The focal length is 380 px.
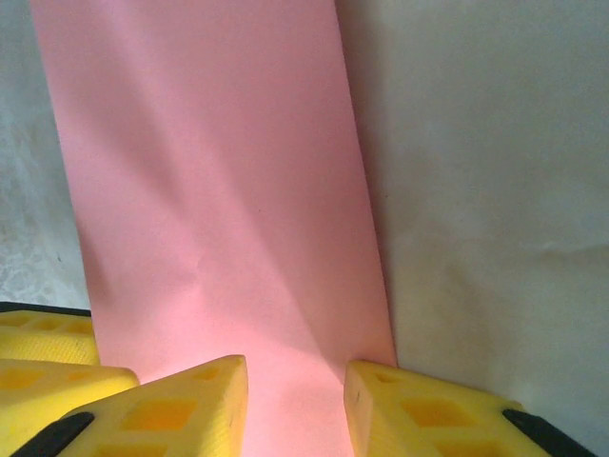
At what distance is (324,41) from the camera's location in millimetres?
72

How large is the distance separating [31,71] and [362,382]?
188 millimetres

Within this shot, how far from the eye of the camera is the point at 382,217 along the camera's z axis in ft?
0.246

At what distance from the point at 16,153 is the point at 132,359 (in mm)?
158

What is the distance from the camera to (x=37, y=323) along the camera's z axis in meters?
0.128

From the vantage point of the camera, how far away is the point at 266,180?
9.0cm

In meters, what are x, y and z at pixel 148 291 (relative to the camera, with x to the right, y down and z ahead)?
(-0.056, 0.021, 0.134)

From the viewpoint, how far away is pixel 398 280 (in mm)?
77

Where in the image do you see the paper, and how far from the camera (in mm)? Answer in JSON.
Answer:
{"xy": [220, 171], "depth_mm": 98}

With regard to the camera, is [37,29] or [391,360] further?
[37,29]

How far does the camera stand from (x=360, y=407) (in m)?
0.082

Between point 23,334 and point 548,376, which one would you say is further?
point 23,334

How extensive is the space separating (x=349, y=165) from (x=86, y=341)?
4.18 inches

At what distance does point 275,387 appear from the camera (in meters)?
0.109

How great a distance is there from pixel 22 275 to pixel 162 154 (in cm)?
24.4

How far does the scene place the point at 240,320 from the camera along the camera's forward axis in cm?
11.1

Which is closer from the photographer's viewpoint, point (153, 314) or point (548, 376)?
point (548, 376)

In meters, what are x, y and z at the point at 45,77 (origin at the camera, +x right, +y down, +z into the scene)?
(-0.109, -0.065, 0.156)
